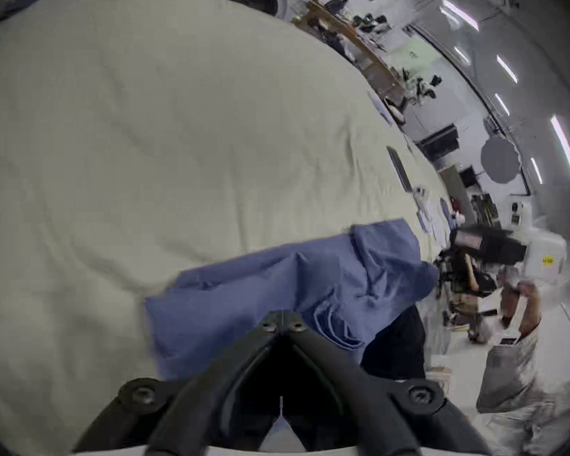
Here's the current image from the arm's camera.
Between the spot at (246, 85) and the spot at (217, 155), the one that comes first in depth is the spot at (217, 155).
As far as I can tell, the spot at (326, 94) is 0.486 metres from the camera.
Comparing how far the spot at (276, 173) and the spot at (337, 191) are from the camera, the farther is the spot at (337, 191).
The scene depth at the spot at (260, 84) is 0.305 metres.
In camera coordinates, the spot at (205, 223) has a depth of 0.182 metres.
The distance of the spot at (337, 191) from the spot at (217, 155) is about 0.225 metres.
